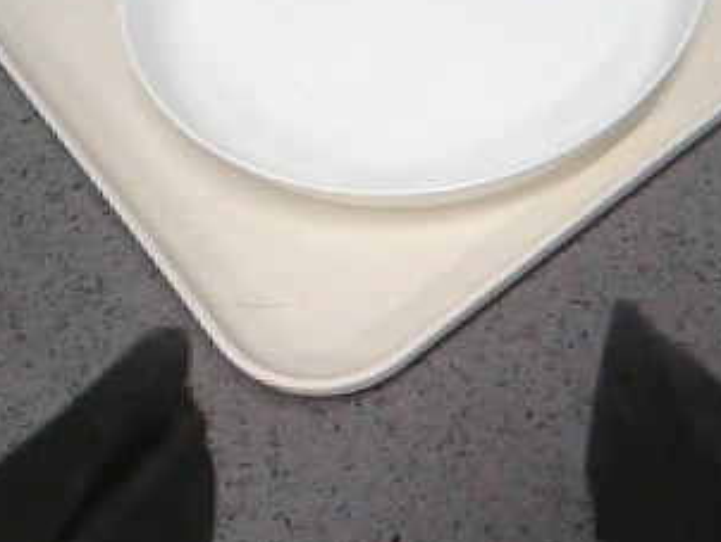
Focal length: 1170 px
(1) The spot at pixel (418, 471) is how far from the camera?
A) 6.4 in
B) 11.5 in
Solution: B
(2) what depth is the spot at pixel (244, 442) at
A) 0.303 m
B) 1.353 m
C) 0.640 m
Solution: A
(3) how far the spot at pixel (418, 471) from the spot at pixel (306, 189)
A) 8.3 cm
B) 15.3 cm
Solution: A
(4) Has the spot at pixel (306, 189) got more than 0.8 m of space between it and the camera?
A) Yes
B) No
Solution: B
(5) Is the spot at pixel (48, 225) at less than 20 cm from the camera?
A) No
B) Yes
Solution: A
